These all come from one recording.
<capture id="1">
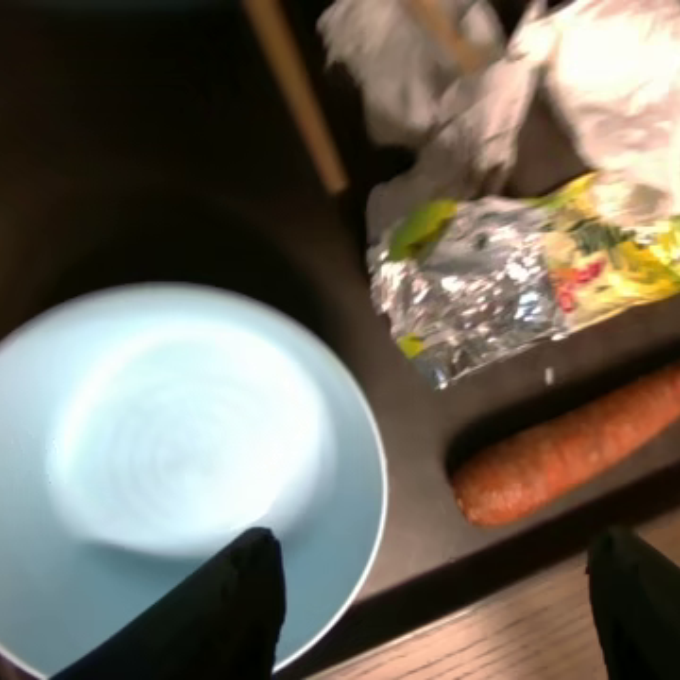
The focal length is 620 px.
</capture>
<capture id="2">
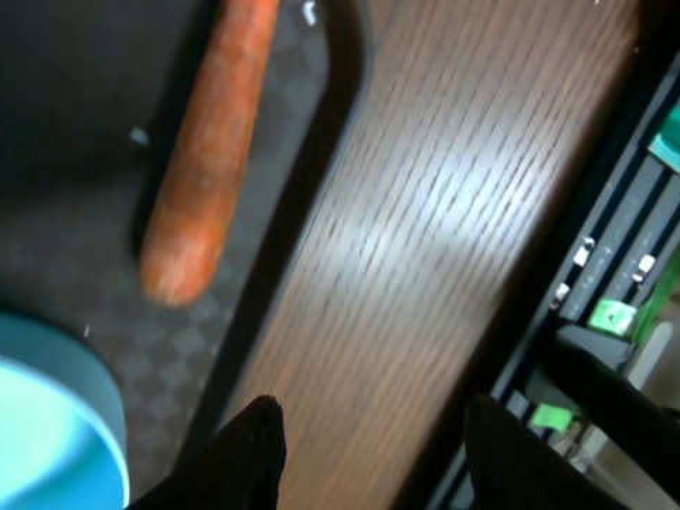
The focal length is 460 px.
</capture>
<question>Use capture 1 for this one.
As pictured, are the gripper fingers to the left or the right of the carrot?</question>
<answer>left</answer>
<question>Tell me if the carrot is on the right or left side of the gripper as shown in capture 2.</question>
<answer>left</answer>
